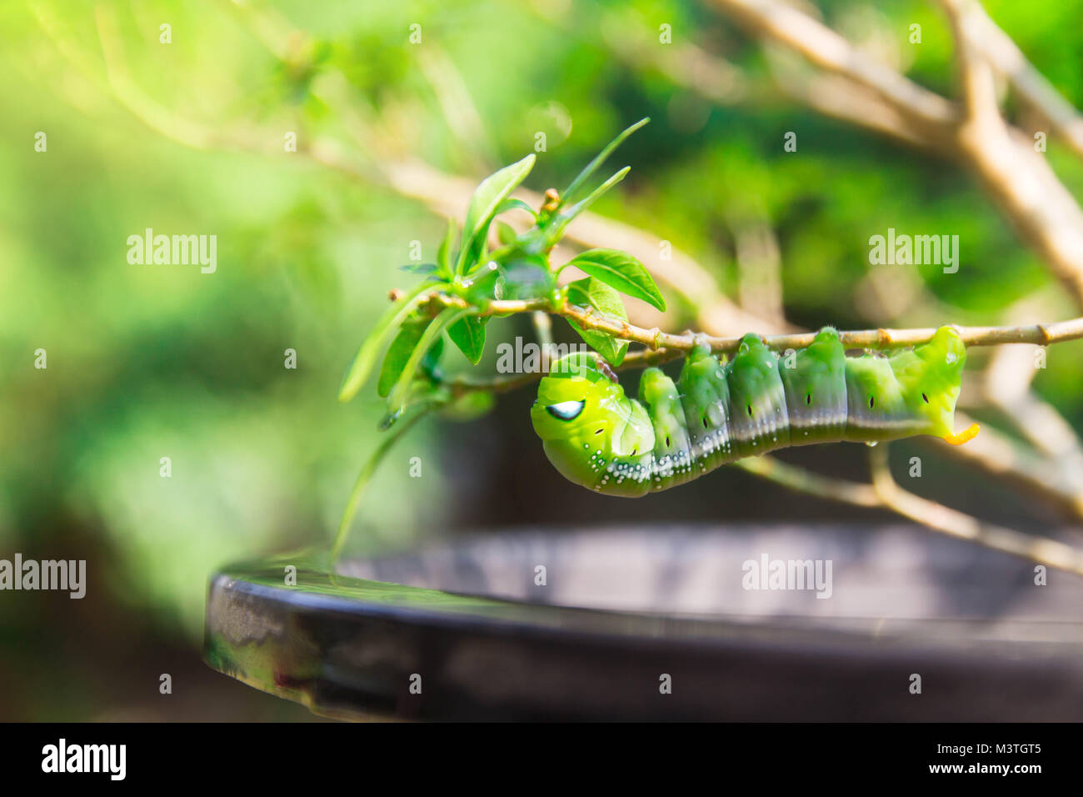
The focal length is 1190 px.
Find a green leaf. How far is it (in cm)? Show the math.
Position in the image: (378, 342)
Opposite edges: (339, 400), (422, 282)
Apparent size = √((422 − 339)² + (400 − 282)²) = 144 px
Real size ≈ 2.4 cm
Depth = focal length × real size / apparent size = 1190 × 2.4 / 144 = 19.8 cm
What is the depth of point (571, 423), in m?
0.28
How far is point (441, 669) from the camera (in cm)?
20.6
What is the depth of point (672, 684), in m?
0.19
